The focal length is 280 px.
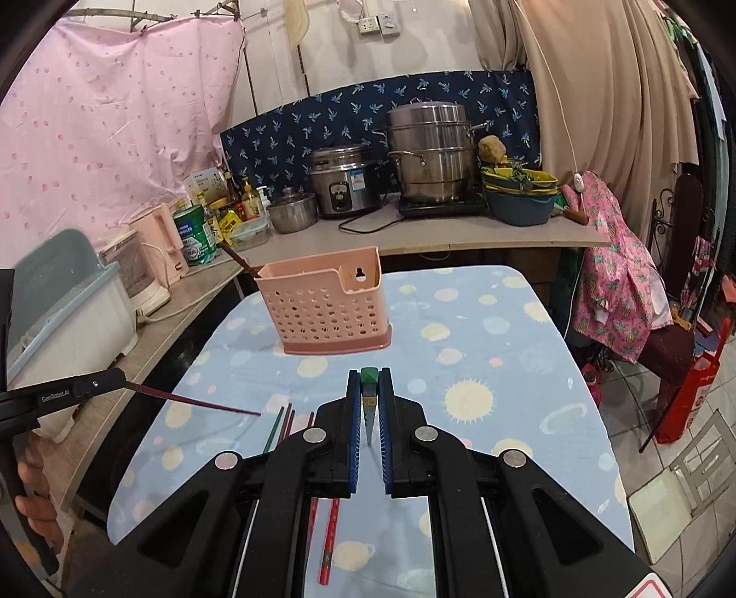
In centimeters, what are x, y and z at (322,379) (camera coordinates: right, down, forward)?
(-7.0, 10.4, 41.1)

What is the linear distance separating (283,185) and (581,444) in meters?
1.44

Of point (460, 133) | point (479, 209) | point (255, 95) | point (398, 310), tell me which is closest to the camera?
point (398, 310)

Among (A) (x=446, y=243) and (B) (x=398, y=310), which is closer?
(B) (x=398, y=310)

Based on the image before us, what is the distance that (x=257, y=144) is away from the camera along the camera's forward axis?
1110mm

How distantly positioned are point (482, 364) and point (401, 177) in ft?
2.27

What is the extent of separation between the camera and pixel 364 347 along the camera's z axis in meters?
0.45

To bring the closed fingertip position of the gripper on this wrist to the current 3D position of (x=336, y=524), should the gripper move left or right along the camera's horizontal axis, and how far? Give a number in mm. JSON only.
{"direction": "left", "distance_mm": 36}

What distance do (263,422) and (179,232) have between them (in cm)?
80.5

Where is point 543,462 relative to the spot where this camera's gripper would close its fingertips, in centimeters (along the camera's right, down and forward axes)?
(18.7, 13.0, 10.4)

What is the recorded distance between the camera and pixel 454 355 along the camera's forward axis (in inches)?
15.84

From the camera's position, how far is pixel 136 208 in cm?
69.4

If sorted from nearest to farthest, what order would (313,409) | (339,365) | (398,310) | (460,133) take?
(313,409)
(339,365)
(398,310)
(460,133)

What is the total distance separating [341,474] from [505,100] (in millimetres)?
1273

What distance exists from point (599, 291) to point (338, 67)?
4.527 ft

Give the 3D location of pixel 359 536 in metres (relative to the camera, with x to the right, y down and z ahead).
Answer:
(-0.010, 0.224, 0.215)

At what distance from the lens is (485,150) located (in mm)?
810

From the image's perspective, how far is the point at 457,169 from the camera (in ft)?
2.52

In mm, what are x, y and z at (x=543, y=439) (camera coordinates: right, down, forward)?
(199, 149, 257)

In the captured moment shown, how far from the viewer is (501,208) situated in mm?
724

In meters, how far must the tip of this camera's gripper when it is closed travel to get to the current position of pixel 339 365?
0.31

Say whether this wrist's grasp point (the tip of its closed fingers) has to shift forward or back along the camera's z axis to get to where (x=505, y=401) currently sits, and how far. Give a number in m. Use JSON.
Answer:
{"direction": "forward", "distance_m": 0.186}

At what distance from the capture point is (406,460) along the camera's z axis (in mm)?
68

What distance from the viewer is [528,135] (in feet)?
2.75

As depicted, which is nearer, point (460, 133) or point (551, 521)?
point (551, 521)

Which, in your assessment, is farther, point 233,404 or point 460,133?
point 460,133

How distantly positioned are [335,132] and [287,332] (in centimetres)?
99.0
